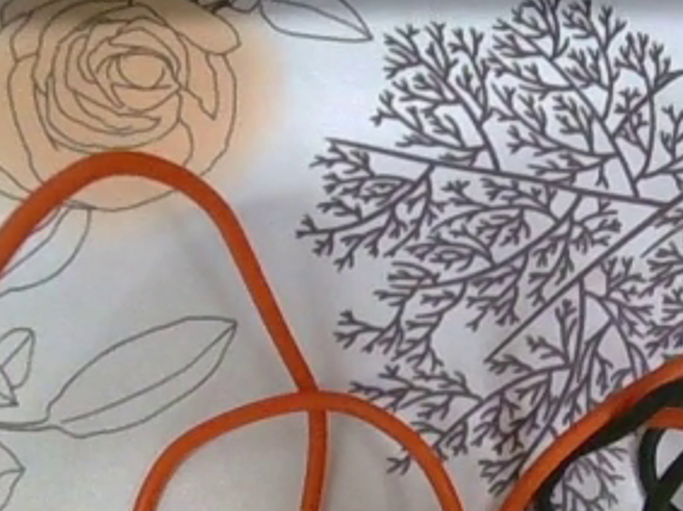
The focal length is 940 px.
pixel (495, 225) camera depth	4 inches
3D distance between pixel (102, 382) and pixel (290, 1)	2 inches
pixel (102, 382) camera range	4 inches
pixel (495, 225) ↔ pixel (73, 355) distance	2 inches
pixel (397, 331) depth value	4 inches
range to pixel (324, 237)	4 inches
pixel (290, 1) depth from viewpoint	4 inches
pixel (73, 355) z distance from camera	4 inches
